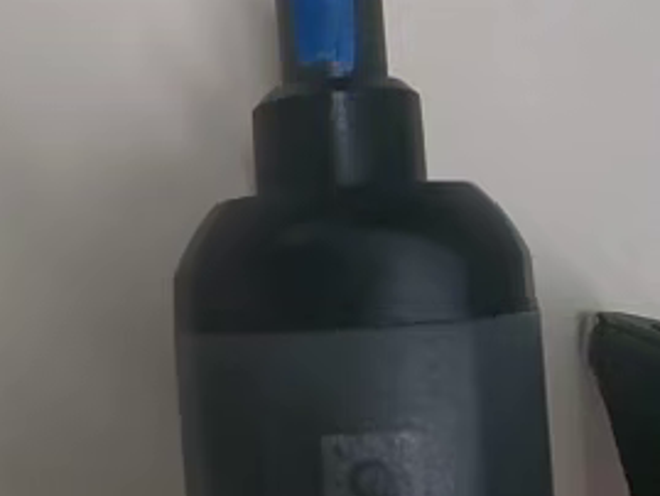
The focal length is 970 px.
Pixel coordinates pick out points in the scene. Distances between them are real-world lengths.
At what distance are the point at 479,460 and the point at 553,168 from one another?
40mm

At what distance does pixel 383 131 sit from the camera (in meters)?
0.08

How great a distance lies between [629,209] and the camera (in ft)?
0.35

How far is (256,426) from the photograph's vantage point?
7.8 centimetres

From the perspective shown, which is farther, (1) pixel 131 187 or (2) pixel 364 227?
(1) pixel 131 187

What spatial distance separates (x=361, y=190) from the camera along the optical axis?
8.1 cm

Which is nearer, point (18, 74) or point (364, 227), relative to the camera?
point (364, 227)

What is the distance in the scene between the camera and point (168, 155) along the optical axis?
104 mm

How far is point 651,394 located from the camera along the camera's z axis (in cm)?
9.4

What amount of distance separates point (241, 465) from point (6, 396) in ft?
0.12

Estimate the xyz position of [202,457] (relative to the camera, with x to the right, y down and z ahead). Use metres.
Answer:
(-0.011, 0.018, 0.082)

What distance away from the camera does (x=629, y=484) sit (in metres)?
0.10

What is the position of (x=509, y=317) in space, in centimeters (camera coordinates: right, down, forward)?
(1.4, 0.6, 8.1)

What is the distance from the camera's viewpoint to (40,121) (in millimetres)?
103

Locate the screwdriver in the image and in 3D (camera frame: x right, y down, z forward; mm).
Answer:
(374, 480), at (3, 18, 75)

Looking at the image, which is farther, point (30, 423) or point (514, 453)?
point (30, 423)

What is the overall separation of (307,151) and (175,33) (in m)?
0.03

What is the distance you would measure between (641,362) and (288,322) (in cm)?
3.8
